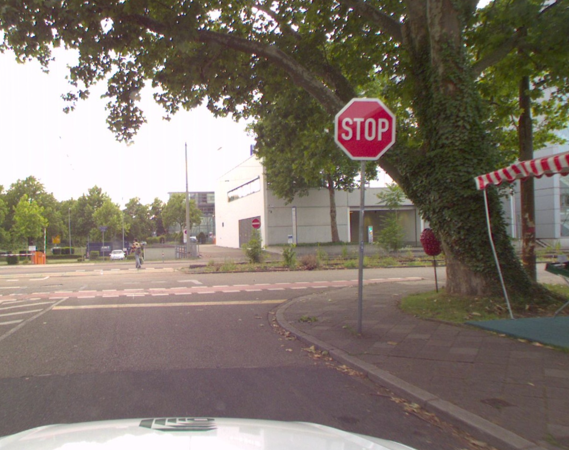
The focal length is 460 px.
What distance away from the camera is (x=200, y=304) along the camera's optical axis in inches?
425

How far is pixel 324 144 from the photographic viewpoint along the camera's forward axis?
1292 centimetres

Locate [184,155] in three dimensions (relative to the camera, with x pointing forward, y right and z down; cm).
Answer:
(3820, -848, -576)

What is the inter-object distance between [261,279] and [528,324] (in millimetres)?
10785

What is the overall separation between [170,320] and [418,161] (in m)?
5.54

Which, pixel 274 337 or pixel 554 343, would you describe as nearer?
pixel 554 343

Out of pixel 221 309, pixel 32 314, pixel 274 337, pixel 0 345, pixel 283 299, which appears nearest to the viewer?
pixel 0 345

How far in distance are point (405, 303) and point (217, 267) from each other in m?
14.5

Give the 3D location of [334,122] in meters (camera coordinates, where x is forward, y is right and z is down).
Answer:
(7.27, 0.65, -1.49)

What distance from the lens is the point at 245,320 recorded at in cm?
891

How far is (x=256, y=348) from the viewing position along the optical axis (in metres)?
6.64

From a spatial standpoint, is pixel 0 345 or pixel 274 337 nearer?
pixel 0 345

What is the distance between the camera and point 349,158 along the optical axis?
7344 millimetres

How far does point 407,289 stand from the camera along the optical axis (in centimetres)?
1339

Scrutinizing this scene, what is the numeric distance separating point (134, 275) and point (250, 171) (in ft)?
104

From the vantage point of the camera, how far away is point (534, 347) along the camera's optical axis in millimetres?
6325

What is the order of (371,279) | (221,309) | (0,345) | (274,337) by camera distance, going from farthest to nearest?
(371,279), (221,309), (274,337), (0,345)

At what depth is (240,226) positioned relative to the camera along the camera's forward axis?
182 ft

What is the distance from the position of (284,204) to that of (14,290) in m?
26.8

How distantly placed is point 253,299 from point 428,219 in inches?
176

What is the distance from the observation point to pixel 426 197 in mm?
9825

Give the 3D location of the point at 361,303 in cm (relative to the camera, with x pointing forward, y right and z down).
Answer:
(1054, 153, 166)

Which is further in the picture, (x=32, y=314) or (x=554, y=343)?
(x=32, y=314)
